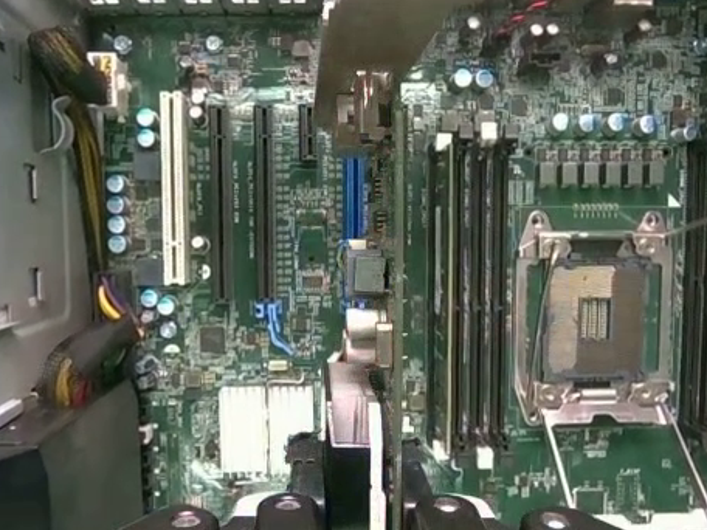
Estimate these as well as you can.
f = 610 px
Question: For a two-finger grasp, how wide is the CPU socket located at column 591, row 289?
Answer: The breadth of the CPU socket located at column 591, row 289 is about 0.077 metres.

Question: For this image, determine the depth of the CPU socket located at column 591, row 289.
Answer: The photo places the CPU socket located at column 591, row 289 at a depth of 0.289 metres.

Question: how far away is the motherboard located at column 523, row 233 from the camera in this shot
Answer: The estimated depth of the motherboard located at column 523, row 233 from the camera is 0.288 metres.

